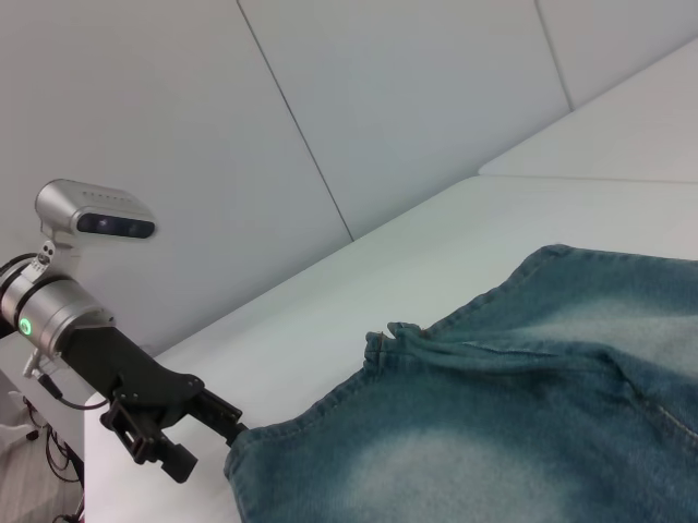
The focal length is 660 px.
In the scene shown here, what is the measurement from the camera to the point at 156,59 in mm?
794

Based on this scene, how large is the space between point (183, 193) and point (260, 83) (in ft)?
0.559

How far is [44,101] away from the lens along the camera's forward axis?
0.755 meters

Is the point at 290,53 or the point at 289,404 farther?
the point at 290,53

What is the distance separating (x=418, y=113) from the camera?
922 mm

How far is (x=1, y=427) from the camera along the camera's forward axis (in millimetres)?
2605

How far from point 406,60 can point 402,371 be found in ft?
1.763

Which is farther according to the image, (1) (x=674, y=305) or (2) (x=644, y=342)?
(1) (x=674, y=305)

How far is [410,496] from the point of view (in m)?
0.385

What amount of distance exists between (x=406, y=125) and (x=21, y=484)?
207.8 centimetres

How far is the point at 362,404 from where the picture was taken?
493mm

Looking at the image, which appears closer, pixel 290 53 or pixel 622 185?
pixel 622 185

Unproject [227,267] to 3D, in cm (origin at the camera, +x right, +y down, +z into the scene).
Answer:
(-17.0, 0.6, 87.4)

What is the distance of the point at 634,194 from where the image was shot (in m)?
0.634

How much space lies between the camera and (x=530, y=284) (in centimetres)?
54.5

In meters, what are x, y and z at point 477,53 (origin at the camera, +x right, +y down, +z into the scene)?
(0.170, -0.293, 0.931)

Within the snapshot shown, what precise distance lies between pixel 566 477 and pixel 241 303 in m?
0.610

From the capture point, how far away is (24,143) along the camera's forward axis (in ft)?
2.479

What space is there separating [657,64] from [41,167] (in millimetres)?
887

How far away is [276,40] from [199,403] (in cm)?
51.2

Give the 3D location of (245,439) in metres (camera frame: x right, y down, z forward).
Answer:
(-0.082, 0.132, 0.493)

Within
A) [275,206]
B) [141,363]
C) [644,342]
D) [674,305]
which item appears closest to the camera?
[644,342]

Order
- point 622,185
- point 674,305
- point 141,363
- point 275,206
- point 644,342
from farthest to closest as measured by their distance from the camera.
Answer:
1. point 275,206
2. point 622,185
3. point 141,363
4. point 674,305
5. point 644,342
